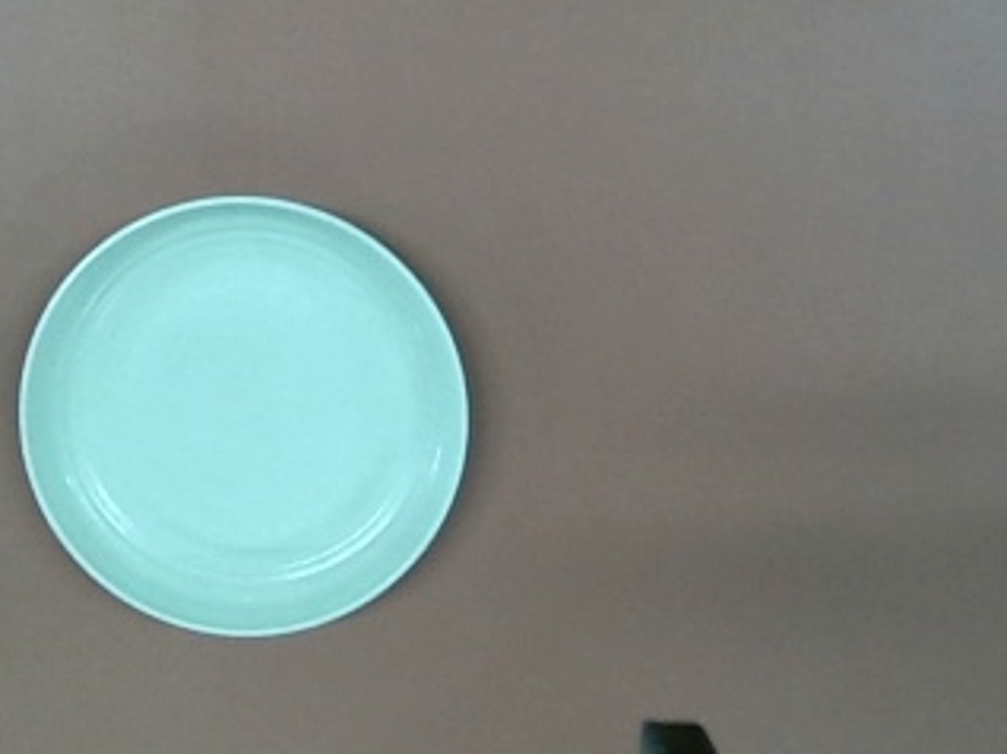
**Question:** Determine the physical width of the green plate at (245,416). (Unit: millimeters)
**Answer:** Looks like 199 millimeters.

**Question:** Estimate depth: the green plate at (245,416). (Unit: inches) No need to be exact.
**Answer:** Somewhere near 22 inches.

